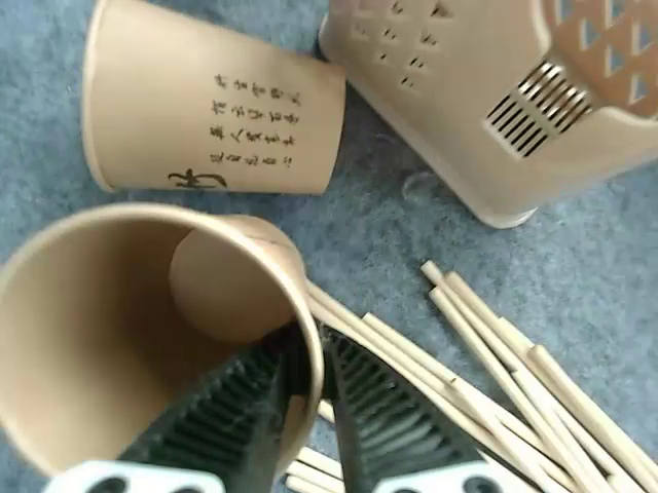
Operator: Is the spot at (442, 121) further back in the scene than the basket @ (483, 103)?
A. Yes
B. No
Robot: A. Yes
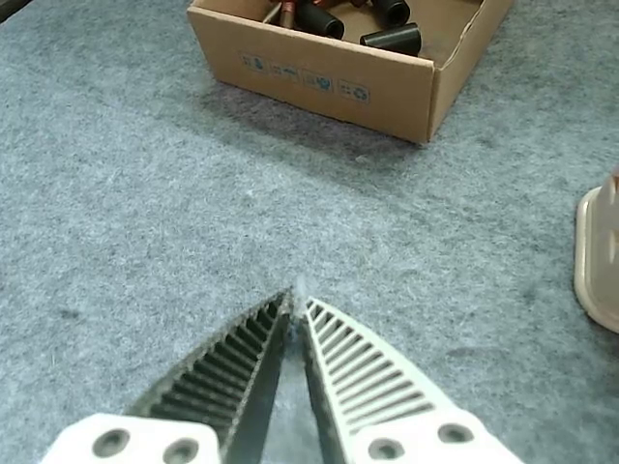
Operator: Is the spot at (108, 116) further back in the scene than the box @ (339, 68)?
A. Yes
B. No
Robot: A. Yes
